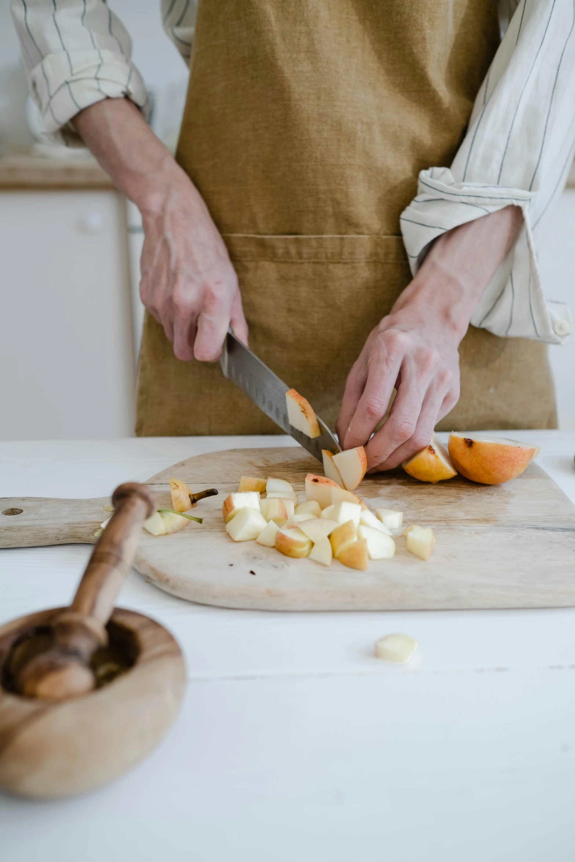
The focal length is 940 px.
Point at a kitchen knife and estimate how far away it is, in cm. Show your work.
Location: (268, 394)
Opposite edges: (223, 344), (332, 452)
Size in the image = √((332 − 223)² + (452 − 344)²) = 153 px
Real size ≈ 14.5 cm
Distance = focal length × real size ÷ size in the image = 940 × 14.5 ÷ 153 = 89.1 cm
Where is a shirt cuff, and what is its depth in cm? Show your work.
Location: (82, 88)
Opposite edges: (35, 102), (137, 70)
Size in the image = √((137 − 35)² + (102 − 70)²) = 107 px
Real size ≈ 11.0 cm
Distance = focal length × real size ÷ size in the image = 940 × 11.0 ÷ 107 = 96.6 cm
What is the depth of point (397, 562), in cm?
69.1
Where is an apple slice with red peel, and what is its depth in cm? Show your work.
Location: (490, 458)
Opposite edges: (449, 453), (531, 460)
Size in the image = √((531 − 449)² + (460 − 453)²) = 82 px
Real size ≈ 7.1 cm
Distance = focal length × real size ÷ size in the image = 940 × 7.1 ÷ 82 = 81.4 cm
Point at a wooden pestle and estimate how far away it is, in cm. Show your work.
Location: (89, 604)
Opposite edges: (44, 699), (146, 485)
Size in the image = √((146 − 44)² + (699 − 485)²) = 237 px
Real size ≈ 12.9 cm
Distance = focal length × real size ÷ size in the image = 940 × 12.9 ÷ 237 = 51.2 cm
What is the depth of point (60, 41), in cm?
97.6
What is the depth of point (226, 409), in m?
1.037
